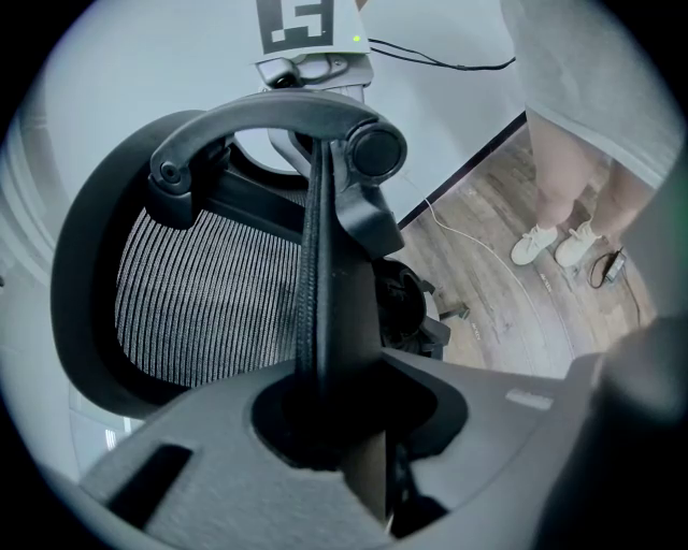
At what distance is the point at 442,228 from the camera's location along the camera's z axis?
0.991m

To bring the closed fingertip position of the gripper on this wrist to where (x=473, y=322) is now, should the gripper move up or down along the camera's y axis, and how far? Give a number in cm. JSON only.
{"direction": "down", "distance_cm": 21.6}

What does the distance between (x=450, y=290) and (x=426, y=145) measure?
869 mm

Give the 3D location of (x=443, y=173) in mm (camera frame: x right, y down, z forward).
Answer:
(643, -666, 872)

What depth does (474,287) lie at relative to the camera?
77.5 cm

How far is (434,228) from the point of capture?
103.9 cm

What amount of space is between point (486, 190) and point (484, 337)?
2.855 ft

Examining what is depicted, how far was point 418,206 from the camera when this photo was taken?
1098 millimetres

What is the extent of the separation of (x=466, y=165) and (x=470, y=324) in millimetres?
1009

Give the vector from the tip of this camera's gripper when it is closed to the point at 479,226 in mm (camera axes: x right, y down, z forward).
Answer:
(789, -341, 672)

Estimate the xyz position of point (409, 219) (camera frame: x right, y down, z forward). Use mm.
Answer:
(501, -434, 1200)

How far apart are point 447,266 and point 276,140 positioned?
42.33 inches

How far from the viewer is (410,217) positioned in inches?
46.46

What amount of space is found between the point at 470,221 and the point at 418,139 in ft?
1.888

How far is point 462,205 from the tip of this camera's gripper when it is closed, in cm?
118.9

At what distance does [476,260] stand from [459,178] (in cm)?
59.2

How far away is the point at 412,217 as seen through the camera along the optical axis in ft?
3.877

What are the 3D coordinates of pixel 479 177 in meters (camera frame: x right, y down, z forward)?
(0.869, -0.627, 0.778)

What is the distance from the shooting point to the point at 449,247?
36.81 inches

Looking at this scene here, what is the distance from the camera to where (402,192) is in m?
0.991

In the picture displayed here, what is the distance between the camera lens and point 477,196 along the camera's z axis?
79.5cm
